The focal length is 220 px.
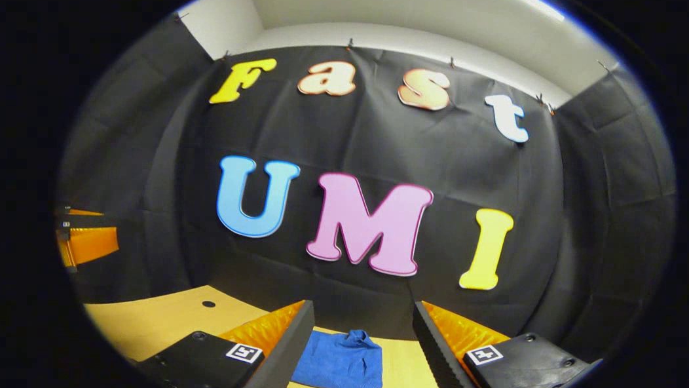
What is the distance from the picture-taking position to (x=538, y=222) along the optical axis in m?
0.515

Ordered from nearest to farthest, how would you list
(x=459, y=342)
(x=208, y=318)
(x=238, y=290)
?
1. (x=459, y=342)
2. (x=208, y=318)
3. (x=238, y=290)

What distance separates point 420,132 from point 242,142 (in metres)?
0.639

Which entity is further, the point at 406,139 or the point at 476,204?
the point at 406,139

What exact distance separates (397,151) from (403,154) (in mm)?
21

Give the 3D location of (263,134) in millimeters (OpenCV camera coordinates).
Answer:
(-301, -255, 705)

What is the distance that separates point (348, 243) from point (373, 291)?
0.193 metres

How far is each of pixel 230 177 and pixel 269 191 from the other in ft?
0.584

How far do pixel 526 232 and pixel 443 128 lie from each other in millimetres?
526

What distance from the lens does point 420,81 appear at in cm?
72.0

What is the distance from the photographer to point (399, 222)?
1.930 ft

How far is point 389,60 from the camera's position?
771 mm

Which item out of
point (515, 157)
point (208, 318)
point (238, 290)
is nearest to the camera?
point (208, 318)

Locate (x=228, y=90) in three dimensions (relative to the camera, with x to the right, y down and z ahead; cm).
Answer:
(-54.9, -55.6, 74.1)

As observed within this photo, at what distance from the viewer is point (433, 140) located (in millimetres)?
642

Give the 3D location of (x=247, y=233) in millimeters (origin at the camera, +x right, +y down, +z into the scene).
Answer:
(-339, 148, 659)

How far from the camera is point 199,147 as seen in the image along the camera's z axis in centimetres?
68.8

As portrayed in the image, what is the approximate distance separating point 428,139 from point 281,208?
555 millimetres

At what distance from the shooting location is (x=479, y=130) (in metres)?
0.632

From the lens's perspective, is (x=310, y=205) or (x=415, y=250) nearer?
(x=415, y=250)

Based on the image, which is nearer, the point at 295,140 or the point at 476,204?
the point at 476,204

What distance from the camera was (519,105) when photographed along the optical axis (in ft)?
2.112

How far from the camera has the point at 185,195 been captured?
0.658 meters
